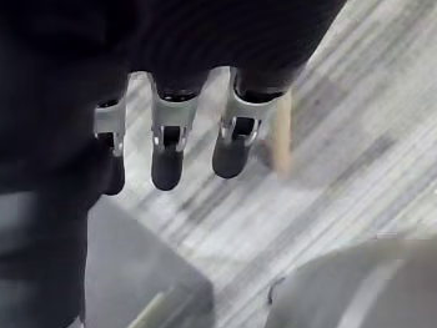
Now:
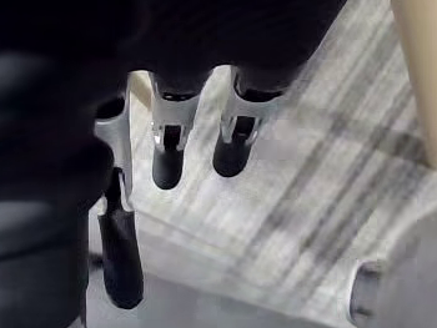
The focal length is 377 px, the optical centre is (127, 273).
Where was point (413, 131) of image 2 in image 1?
[268, 141]
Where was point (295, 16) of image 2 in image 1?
on the gripper
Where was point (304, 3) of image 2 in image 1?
on the gripper
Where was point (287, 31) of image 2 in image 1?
on the gripper
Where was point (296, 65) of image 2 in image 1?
on the gripper
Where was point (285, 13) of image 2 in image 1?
on the gripper
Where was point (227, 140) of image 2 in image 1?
on the gripper
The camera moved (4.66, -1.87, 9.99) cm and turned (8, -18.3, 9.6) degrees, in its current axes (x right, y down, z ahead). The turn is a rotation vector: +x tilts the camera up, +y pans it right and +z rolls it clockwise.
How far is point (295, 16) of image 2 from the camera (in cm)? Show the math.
Match in image 1: it moves with the camera, so can't triangulate
Estimated depth ≈ 7.0 cm
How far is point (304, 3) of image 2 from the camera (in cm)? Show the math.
Match in image 1: it moves with the camera, so can't triangulate
Estimated depth ≈ 6.7 cm
